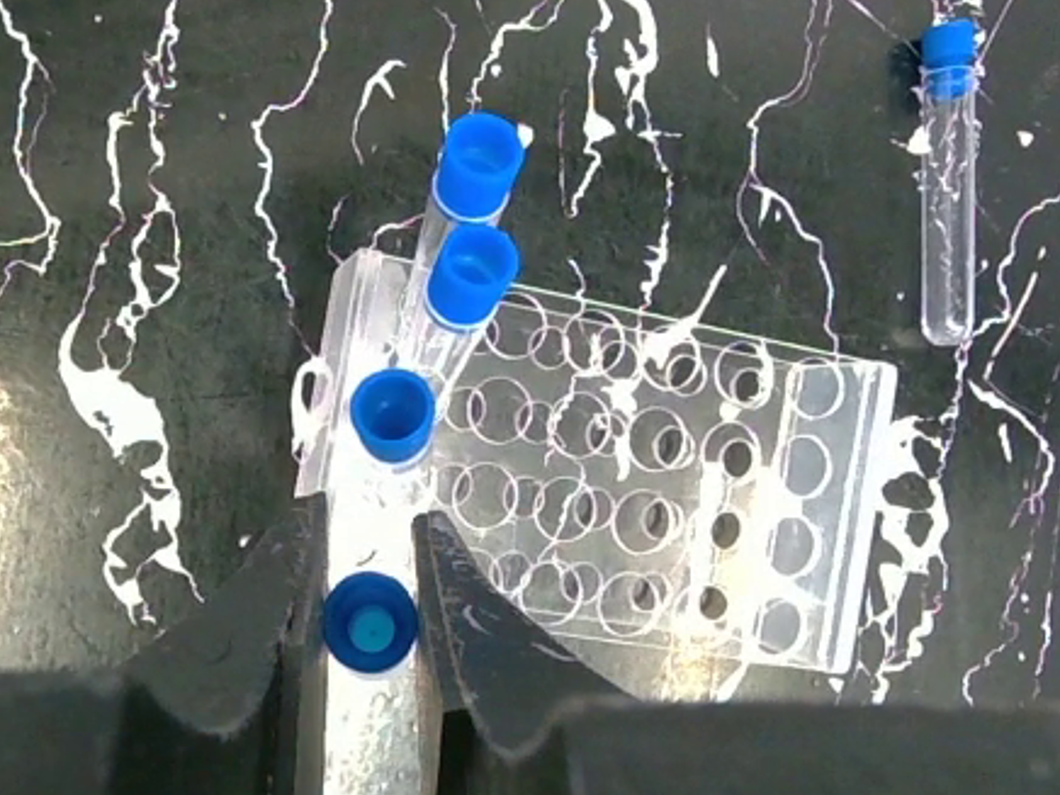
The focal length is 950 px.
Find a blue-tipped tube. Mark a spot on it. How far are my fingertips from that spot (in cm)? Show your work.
Where the fingertips would meet: at (380, 533), depth ≈ 14.9 cm
Blue-tipped tube: at (949, 176), depth ≈ 26.7 cm
Ahead = object depth − fingertip depth = 26.7 − 14.9 = 11.8 cm
Right of the fingertips ≈ 16.0 cm
Down from the fingertips ≈ -8.6 cm
Distance = √(ahead² + right² + down²) = √(11.8² + 16.0² + (-8.6)²) = 21.7 cm
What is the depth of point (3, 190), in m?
0.216
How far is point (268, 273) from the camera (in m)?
0.229
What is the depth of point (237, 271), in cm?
22.7
